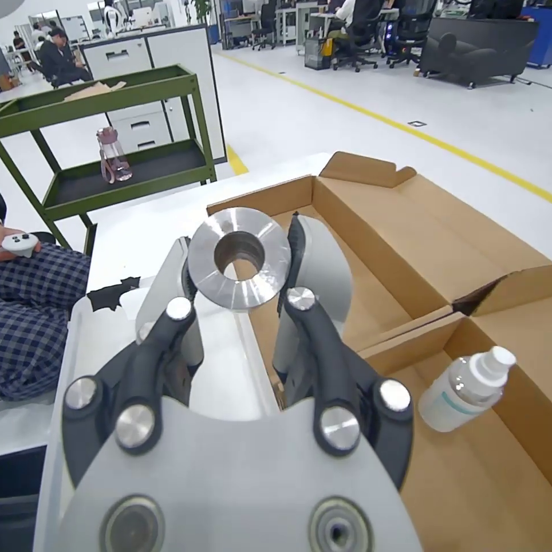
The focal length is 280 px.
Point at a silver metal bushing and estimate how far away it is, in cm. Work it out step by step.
Position in the image: (227, 229)
Edges: (212, 301), (267, 215)
Size in the image = √((267 - 212)² + (301 - 215)²) = 102 px
Physical size ≈ 4.0 cm
Distance = focal length × physical size / size in the image = 280 × 4.0 / 102 = 11.0 cm
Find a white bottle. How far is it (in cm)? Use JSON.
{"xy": [472, 385], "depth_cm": 19.2}
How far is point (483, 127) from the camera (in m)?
2.074
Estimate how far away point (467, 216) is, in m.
0.471
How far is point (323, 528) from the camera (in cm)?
4.4
